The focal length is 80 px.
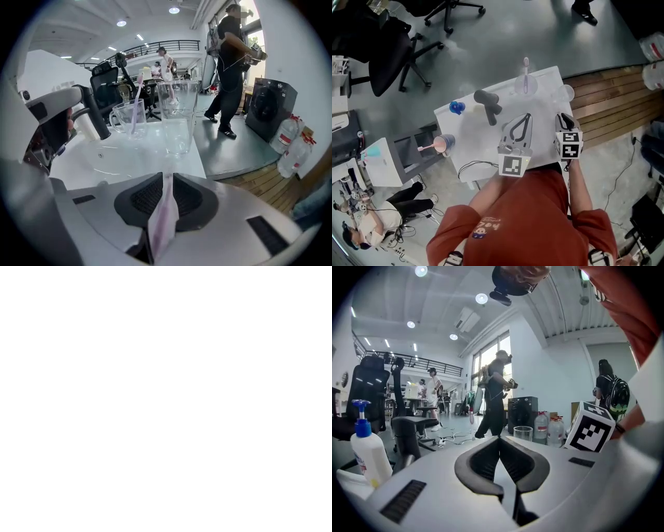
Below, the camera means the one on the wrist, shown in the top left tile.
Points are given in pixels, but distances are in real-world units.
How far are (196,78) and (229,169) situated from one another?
6.462 meters

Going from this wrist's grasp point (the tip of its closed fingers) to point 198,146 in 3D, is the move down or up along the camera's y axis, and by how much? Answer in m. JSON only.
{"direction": "down", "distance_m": 0.087}

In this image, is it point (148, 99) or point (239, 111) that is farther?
point (239, 111)

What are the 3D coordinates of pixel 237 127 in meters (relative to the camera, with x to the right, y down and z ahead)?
(1.205, -0.117, 1.095)

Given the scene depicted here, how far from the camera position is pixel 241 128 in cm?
105.7

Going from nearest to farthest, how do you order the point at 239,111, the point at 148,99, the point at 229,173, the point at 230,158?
1. the point at 229,173
2. the point at 230,158
3. the point at 148,99
4. the point at 239,111

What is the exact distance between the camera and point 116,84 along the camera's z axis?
716 mm

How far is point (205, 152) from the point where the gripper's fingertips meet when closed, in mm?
817

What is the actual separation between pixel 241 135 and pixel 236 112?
1092 millimetres

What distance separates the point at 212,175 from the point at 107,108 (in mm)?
1285

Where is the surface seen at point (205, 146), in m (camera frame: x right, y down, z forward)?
(0.436, 0.140, 0.869)

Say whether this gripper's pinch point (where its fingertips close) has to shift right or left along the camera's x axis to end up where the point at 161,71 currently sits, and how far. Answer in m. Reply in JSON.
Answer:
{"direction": "left", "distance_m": 0.171}

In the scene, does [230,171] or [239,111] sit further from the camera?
[239,111]

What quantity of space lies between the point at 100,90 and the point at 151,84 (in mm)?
876

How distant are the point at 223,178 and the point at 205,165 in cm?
20.8

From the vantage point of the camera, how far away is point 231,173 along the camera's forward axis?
56.6 cm

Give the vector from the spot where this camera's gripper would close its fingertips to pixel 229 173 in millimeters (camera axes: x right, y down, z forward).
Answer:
(569, 303, 462)

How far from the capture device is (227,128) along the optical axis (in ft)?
3.105

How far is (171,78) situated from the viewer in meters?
1.950

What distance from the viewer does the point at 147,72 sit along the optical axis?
1.470 metres

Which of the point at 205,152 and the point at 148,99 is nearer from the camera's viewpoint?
the point at 205,152

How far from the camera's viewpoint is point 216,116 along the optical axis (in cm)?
146.2

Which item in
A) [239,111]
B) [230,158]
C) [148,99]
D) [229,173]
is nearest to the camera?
[229,173]

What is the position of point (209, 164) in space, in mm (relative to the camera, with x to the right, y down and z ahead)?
(392, 290, 671)

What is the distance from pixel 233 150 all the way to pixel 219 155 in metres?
0.212

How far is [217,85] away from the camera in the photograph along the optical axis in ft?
9.970

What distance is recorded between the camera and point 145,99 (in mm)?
1039
